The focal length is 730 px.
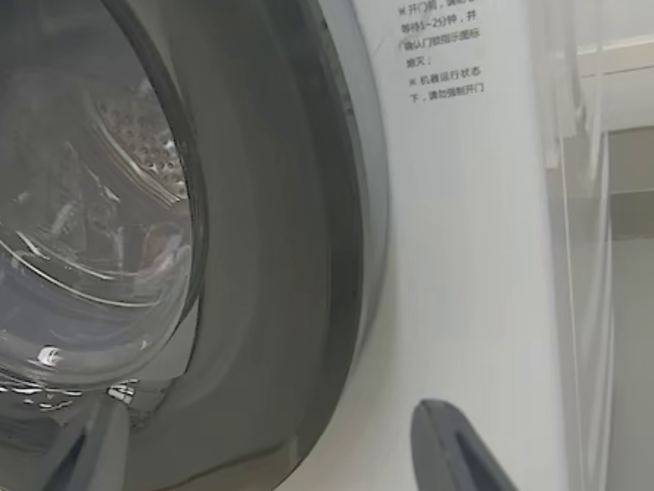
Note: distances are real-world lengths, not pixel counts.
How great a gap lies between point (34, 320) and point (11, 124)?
0.450 feet

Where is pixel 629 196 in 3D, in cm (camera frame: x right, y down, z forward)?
(39.2, -6.1, 99.9)

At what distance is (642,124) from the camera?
110.0 centimetres

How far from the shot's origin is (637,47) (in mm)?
1000

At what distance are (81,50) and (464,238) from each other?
0.223 meters

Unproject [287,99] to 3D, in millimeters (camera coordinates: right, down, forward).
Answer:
(-14, -52, 261)

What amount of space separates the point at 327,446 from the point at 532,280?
0.514ft

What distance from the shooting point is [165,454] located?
40.0cm

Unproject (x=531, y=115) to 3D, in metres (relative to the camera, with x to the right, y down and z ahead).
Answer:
(0.076, -0.048, 0.286)

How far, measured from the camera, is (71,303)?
481mm

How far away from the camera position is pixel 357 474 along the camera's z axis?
16.10 inches

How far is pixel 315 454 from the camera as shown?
0.411 m

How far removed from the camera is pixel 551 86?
30.1 centimetres

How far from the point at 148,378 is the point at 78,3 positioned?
200 millimetres

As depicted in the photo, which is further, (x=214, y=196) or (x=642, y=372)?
(x=642, y=372)

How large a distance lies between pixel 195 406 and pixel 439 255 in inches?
5.97

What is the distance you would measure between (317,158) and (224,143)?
4.2 cm

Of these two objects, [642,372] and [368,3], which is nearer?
[368,3]

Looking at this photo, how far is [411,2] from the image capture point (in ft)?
0.912

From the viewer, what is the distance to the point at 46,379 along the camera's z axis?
460mm
